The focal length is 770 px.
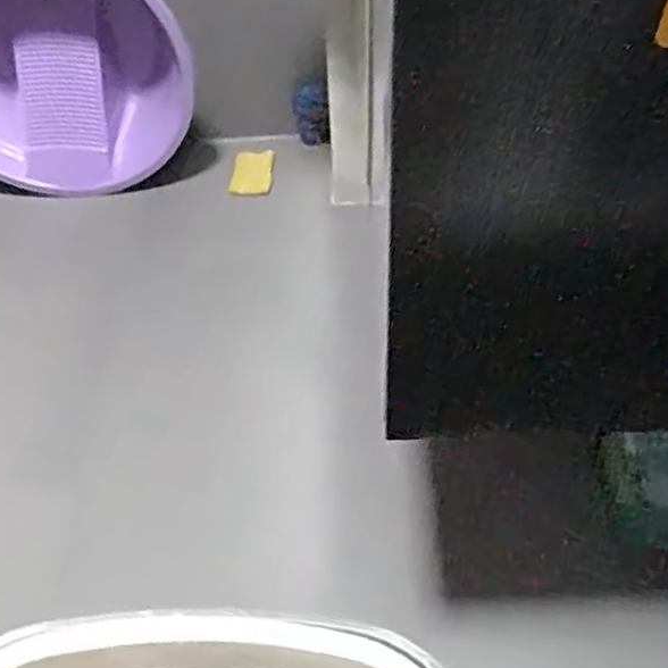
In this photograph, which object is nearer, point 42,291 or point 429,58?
point 429,58

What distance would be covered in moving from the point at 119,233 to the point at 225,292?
0.243 m

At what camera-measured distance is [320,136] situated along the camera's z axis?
1.483 m

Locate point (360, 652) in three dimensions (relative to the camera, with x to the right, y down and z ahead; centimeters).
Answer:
(1.1, 13.6, 33.4)

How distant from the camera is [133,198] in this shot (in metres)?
1.491

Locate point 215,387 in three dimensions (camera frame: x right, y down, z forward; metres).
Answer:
(-0.231, 0.104, 1.494)

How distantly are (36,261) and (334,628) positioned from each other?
4.424ft

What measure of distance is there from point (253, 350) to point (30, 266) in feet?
1.580

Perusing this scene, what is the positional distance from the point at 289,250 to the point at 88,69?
0.490m

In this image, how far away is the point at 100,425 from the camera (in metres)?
1.483

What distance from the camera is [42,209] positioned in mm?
1520

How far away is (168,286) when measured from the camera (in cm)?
151.6

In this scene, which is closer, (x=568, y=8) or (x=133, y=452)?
(x=568, y=8)

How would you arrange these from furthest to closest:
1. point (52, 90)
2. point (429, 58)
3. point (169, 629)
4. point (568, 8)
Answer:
point (52, 90) > point (429, 58) > point (568, 8) > point (169, 629)

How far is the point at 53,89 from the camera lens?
138.5 centimetres

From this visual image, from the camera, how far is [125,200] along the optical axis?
1.495m

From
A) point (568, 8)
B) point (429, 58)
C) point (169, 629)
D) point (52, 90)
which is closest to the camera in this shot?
point (169, 629)

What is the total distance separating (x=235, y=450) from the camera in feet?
4.811

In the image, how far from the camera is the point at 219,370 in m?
1.498

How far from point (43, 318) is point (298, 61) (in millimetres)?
710

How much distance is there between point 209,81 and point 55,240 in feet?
1.463

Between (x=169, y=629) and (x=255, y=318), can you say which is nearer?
(x=169, y=629)

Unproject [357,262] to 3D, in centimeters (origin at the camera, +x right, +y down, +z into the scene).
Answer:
(4.2, -13.0, 139.1)
